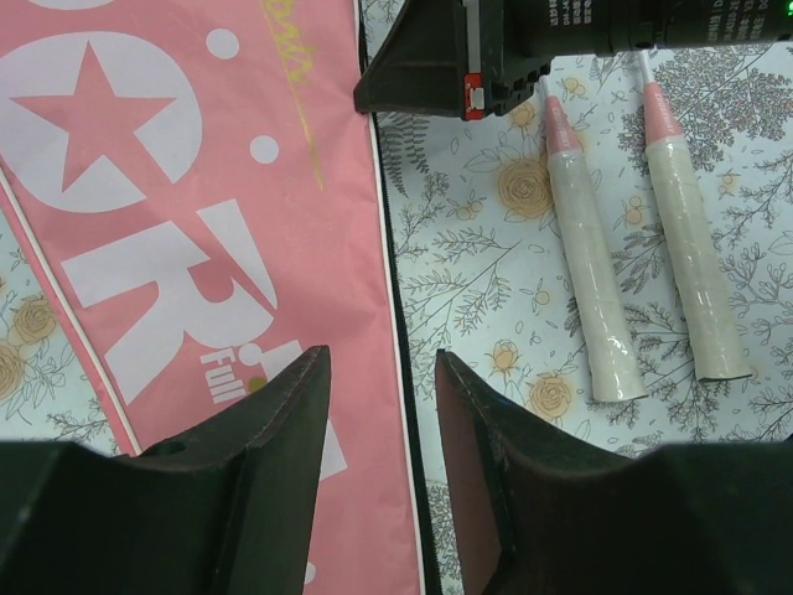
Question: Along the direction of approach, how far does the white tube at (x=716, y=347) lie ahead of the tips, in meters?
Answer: 0.089 m.

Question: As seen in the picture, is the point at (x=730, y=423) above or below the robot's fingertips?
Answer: In the picture, the point at (x=730, y=423) is below the robot's fingertips.

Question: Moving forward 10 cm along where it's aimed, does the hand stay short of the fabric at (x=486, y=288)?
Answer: yes

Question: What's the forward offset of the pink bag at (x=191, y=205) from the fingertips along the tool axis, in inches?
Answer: Something like 5.0 in.

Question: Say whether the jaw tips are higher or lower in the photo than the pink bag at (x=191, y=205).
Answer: The jaw tips are lower in the photo.

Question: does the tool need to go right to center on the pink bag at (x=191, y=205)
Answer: no

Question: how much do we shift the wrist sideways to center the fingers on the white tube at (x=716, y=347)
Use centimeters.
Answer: Probably 20.6 cm to the right.

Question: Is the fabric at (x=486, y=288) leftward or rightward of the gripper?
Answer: Should be right.

